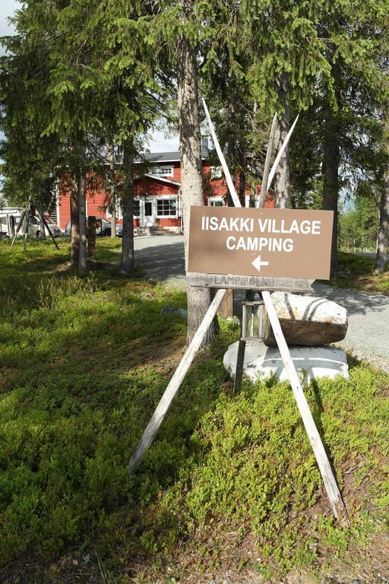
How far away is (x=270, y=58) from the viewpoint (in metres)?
7.15

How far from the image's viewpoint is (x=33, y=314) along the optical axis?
9219 mm

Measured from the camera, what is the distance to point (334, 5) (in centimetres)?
788

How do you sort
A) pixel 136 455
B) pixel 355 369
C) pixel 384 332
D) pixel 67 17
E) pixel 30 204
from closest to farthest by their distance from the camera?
1. pixel 136 455
2. pixel 355 369
3. pixel 67 17
4. pixel 384 332
5. pixel 30 204

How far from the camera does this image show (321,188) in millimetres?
30422

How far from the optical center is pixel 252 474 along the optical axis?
4.09 meters

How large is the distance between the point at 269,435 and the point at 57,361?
153 inches

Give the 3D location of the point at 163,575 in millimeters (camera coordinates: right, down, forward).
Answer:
(-233, 2146, 3283)

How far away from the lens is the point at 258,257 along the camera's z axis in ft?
14.5

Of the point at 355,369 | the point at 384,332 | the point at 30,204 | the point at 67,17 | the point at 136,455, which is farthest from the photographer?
the point at 30,204

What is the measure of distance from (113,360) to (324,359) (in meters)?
3.35

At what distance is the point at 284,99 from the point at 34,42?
5913 millimetres

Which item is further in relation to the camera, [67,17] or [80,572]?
[67,17]

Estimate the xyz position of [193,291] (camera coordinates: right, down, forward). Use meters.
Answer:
(-0.02, -0.01, 7.39)

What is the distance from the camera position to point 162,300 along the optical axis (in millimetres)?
10945

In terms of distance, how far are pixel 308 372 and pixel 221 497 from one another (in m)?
2.66

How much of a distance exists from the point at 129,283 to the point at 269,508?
9.96m

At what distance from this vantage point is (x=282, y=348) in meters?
4.27

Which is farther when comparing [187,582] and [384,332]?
[384,332]

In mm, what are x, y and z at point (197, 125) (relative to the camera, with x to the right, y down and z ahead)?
(59, -2872, 7457)

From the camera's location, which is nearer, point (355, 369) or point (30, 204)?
point (355, 369)

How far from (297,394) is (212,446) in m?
1.17

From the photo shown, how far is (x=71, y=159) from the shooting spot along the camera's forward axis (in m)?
12.5
